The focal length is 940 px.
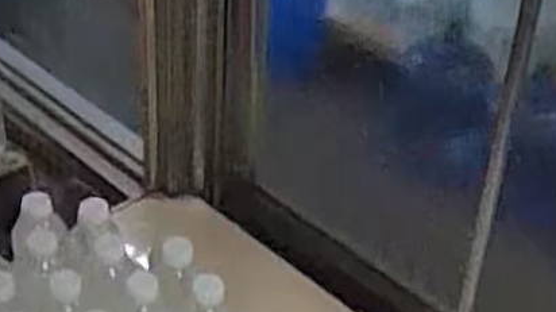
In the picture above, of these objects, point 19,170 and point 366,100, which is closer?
point 366,100

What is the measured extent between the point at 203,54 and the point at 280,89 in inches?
3.84

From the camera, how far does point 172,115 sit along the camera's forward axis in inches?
47.65

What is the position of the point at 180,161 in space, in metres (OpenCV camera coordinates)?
(-0.132, 0.007, 1.270)

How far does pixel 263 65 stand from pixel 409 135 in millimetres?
176

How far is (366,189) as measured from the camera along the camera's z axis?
111.1cm

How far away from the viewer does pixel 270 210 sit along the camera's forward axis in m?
1.221

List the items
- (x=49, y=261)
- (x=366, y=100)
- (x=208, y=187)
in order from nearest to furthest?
(x=49, y=261)
(x=366, y=100)
(x=208, y=187)

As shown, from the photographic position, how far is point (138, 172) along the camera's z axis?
4.464ft

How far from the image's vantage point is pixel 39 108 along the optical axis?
1489mm

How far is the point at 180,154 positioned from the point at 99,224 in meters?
0.344

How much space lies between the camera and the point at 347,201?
1129mm

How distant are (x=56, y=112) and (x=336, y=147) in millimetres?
566

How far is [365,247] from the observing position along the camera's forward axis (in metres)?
1.132

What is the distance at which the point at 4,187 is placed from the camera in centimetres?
140.9

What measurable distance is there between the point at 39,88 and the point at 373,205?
2.233ft

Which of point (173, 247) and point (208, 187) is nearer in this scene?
point (173, 247)

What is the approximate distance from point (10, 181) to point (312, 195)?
1.731 feet

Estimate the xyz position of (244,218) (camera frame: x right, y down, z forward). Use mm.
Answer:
(-45, 83, 1266)

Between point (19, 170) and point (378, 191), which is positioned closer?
point (378, 191)

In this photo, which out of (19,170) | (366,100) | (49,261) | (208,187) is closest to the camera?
(49,261)

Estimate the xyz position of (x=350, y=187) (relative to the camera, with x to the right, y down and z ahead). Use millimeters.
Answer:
(85, 36, 1118)

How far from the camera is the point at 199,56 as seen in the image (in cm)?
108.5
